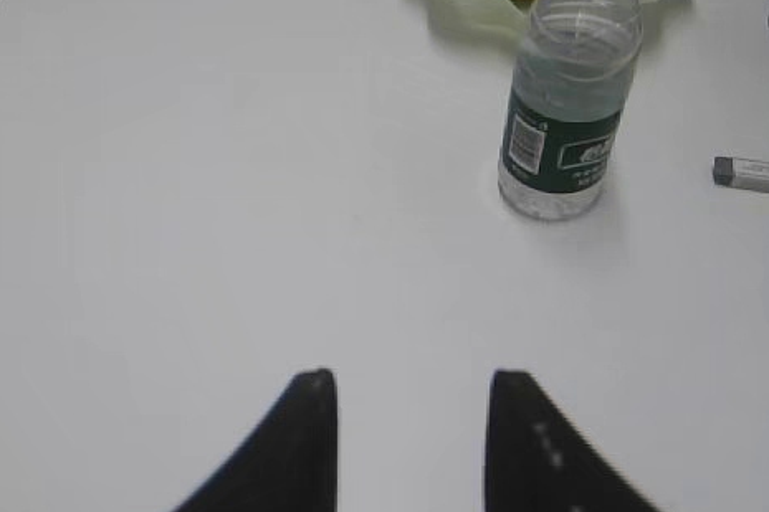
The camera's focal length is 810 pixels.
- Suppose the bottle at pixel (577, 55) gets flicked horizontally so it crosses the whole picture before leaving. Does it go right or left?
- left
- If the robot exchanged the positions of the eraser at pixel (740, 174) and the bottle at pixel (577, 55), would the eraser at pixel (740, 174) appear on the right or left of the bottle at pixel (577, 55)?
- left
